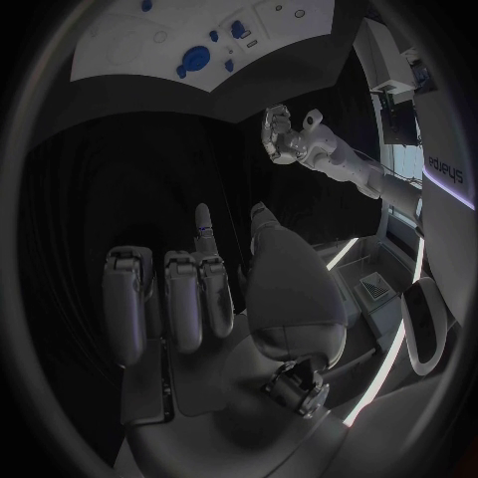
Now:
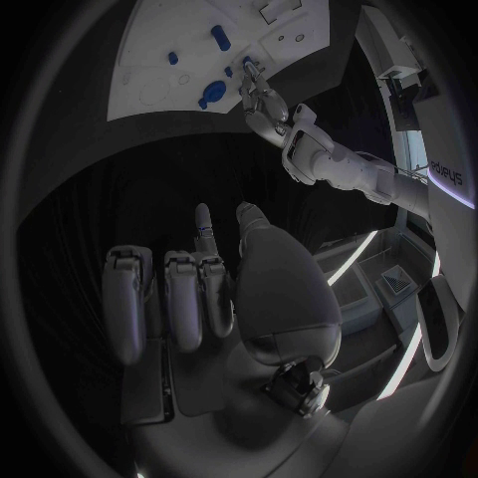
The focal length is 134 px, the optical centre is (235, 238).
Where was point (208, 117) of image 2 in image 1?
[188, 92]
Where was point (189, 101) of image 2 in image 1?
[166, 65]
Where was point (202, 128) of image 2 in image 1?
[182, 106]
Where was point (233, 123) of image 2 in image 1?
[217, 107]
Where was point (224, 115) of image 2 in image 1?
[207, 93]
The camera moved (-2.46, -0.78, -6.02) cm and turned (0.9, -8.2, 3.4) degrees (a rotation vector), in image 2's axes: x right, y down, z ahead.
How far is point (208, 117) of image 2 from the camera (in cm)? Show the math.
Same point in image 1: (188, 92)
Lens distortion: too large to triangulate
Depth ≈ 37.6 cm
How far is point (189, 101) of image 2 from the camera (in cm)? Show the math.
Same point in image 1: (166, 65)
Lens distortion: too large to triangulate
Depth ≈ 25.1 cm
